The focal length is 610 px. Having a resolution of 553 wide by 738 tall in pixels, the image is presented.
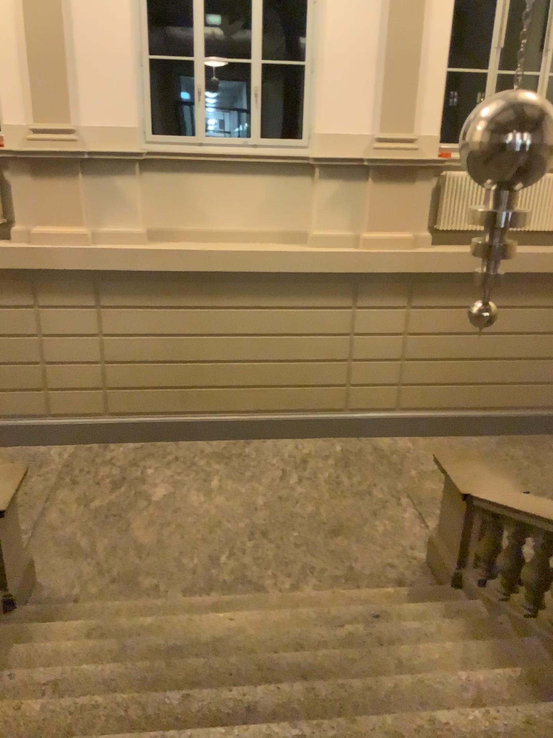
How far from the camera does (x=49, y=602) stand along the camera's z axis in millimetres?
4129

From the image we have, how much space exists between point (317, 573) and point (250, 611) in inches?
35.1

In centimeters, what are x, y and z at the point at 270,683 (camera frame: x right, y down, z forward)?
(-2, 156, 296)

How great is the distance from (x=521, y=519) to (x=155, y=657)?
7.46 ft

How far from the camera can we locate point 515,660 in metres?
3.19

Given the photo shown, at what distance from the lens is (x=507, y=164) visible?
3.64 metres

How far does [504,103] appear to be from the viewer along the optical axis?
356 cm

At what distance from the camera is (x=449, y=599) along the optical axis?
4.12 meters

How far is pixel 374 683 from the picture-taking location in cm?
290

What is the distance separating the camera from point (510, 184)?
380cm

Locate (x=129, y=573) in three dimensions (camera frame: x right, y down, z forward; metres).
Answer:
(-1.12, 1.64, 4.70)

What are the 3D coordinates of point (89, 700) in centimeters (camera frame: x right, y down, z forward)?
(-86, 158, 283)

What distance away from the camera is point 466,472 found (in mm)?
4363

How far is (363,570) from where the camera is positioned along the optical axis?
187 inches
